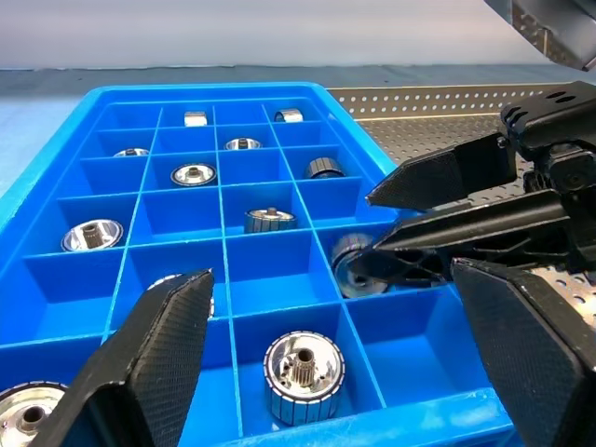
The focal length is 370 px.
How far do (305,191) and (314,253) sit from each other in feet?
0.201

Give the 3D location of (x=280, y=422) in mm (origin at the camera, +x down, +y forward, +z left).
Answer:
(93, 176, 9)

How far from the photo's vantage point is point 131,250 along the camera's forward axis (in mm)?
204

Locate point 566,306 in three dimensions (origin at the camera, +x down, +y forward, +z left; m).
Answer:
(0.015, 0.069, -0.050)

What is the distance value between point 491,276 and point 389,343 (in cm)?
14.5

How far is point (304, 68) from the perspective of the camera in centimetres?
67.5

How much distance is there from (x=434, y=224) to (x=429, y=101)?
437 mm

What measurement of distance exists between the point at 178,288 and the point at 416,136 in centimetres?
43.6

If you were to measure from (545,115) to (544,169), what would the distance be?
0.019m

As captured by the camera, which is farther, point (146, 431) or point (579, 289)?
point (579, 289)

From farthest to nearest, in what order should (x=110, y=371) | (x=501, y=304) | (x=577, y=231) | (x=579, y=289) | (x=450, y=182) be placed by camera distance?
(x=579, y=289) > (x=450, y=182) > (x=577, y=231) > (x=501, y=304) > (x=110, y=371)

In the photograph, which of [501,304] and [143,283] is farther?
[143,283]

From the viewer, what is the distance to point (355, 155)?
0.283 metres

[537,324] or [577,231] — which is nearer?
[537,324]

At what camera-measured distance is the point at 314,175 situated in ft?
0.952

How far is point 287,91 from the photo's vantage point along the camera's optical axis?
0.394 meters

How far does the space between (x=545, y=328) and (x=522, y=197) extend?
0.072 meters

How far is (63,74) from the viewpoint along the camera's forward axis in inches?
23.15

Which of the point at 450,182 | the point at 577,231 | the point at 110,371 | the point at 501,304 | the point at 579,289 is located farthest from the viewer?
the point at 579,289

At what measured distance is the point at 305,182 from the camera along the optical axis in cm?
26.8

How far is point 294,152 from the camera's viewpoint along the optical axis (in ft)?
1.000

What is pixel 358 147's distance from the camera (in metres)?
0.279

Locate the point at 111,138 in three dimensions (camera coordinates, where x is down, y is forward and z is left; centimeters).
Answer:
(-7.8, 31.1, 16.2)
